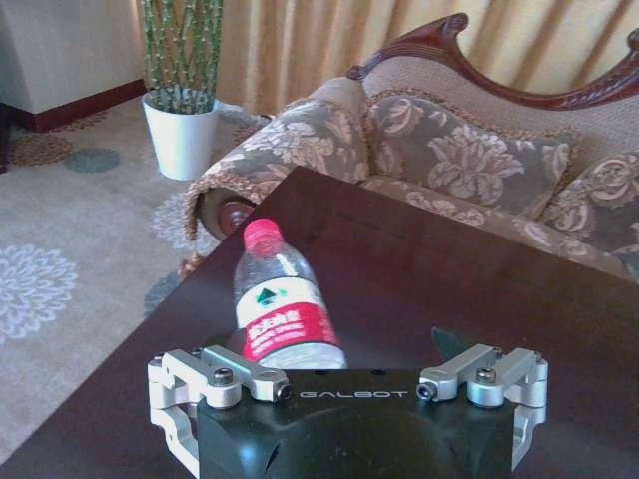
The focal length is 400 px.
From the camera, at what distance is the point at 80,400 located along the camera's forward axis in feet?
0.84

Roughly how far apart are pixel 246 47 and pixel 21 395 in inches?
76.09

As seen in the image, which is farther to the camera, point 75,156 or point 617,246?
point 75,156

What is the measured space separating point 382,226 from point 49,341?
117.1 centimetres

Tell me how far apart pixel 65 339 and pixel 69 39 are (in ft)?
5.40

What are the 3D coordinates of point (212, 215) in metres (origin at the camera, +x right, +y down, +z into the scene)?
(-0.269, -0.073, 0.971)

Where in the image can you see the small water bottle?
(283, 311)

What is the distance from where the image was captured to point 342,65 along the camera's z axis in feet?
6.89

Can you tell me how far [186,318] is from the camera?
31.9 cm

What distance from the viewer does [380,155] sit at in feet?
4.48

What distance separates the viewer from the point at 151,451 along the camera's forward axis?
0.789 feet

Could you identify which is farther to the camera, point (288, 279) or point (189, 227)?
point (189, 227)

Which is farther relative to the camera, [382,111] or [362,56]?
[362,56]

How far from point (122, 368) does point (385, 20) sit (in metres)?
2.05

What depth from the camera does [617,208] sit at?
3.936 feet

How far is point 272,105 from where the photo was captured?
234.3cm

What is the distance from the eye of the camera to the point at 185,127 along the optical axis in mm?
1715

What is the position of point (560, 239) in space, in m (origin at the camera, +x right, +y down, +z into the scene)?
(0.763, -0.018, 1.247)
